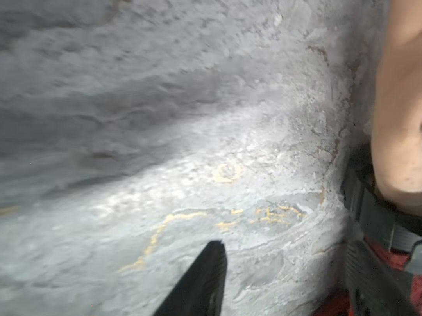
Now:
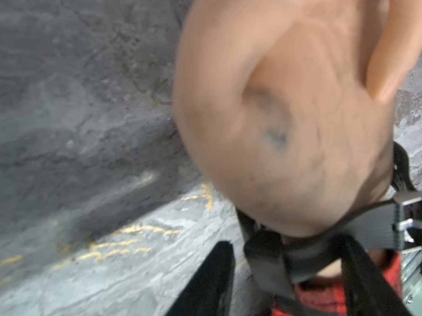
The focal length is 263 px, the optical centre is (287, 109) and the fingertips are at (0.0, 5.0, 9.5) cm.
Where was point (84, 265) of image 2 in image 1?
[262, 224]
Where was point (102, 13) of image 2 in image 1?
[304, 84]
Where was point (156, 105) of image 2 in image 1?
[312, 134]
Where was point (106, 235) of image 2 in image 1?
[274, 208]
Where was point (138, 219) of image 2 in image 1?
[289, 202]
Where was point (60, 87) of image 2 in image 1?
[280, 120]
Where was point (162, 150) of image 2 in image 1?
[309, 160]
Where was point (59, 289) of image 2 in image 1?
[248, 236]
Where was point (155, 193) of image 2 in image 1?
[300, 187]
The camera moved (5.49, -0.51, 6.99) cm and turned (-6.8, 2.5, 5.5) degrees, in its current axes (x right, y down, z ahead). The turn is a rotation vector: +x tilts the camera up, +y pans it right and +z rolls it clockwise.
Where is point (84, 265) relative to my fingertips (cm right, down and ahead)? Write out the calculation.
Same point in image 1: (262, 224)
Lens distortion: small
Corrected for the turn = (262, 224) rotated by (6.8, -2.5, -5.5) degrees = (261, 191)
Parallax in x = 261 - 84 = 177 px
Pixels from centre = 261 - 287 = -26 px
Depth = (focal length × move right - pixels from centre × move ahead) / parallax = (263 × 5.49 - (-26) × 6.99) / 177 = (1443.87 - (-181.74)) / 177 = 1625.61 / 177 = 9.2 cm
Right of the camera ≈ -7.1 cm
Down from the camera ≈ 5.1 cm
Offset = (right, down, depth) - fingertips = (-7.1, 5.1, 9.2) - (0.0, 5.0, 9.5) = (-7.1, 0.1, -0.3) cm
Between the fingers? no
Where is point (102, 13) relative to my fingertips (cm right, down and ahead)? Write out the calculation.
Same point in image 1: (304, 84)
Lens distortion: small
Corrected for the turn = (304, 84) rotated by (6.8, -2.5, -5.5) degrees = (289, 51)
Parallax in x = 289 - 102 = 187 px
Pixels from centre = 289 - 287 = 2 px
Depth = (focal length × move right - pixels from centre × move ahead) / parallax = (263 × 5.49 - 2 × 6.99) / 187 = (1443.87 - 13.98) / 187 = 1429.89 / 187 = 7.6 cm
Right of the camera ≈ -5.4 cm
Down from the camera ≈ -2.6 cm
Offset = (right, down, depth) - fingertips = (-5.4, -2.6, 7.6) - (0.0, 5.0, 9.5) = (-5.4, -7.6, -1.9) cm
Between the fingers? no
